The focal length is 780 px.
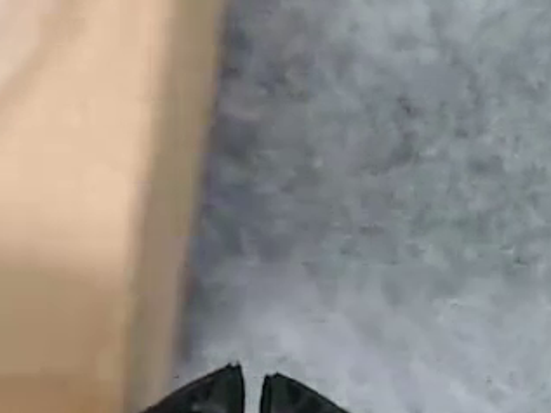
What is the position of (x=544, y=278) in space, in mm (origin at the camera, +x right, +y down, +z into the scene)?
(52, 14, 149)

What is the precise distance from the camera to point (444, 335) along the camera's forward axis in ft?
0.498

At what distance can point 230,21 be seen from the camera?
149 millimetres

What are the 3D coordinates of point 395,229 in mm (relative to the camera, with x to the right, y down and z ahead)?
(23, 4, 150)

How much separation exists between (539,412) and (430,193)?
49mm

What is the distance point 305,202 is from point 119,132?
3.8 centimetres

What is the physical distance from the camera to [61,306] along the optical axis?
157mm

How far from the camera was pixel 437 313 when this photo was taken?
0.496 ft

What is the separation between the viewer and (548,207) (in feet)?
0.483

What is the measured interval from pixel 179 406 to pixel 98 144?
57 millimetres

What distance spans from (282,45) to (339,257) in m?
0.041

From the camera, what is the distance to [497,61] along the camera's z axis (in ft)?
0.476

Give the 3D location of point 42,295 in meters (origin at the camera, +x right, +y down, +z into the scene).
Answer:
(-0.046, 0.018, 0.157)

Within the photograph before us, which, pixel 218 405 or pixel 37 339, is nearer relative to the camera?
pixel 218 405

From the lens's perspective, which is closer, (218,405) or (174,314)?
(218,405)

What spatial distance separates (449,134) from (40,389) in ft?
0.314

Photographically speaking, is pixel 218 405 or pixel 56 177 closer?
pixel 218 405

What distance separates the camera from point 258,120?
5.90 inches

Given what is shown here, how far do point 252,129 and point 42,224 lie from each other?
0.149ft

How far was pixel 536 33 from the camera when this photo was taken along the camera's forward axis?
14.4 centimetres

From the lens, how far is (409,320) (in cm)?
15.2
